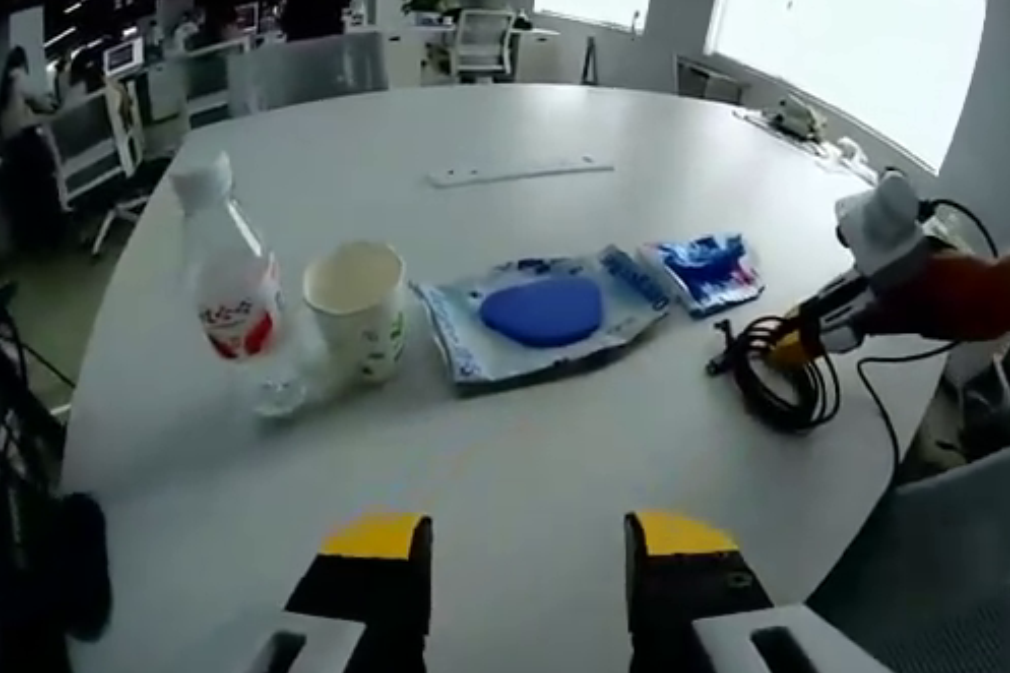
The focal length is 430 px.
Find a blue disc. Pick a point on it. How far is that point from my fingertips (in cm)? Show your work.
Where the fingertips would meet: at (521, 495), depth ≈ 12.4 cm
Blue disc: at (545, 312), depth ≈ 35.2 cm
Forward = object depth - fingertip depth = 35.2 - 12.4 = 22.8 cm
Right of the fingertips ≈ 1.6 cm
Down from the fingertips ≈ -6.5 cm
Straight-line distance = sqrt(forward^2 + right^2 + down^2) = sqrt(22.8^2 + 1.6^2 + (-6.5)^2) = 23.8 cm
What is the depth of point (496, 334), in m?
0.34
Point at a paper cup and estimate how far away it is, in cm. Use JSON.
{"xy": [356, 283], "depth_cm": 28.3}
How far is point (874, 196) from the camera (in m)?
0.23
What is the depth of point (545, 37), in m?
2.94
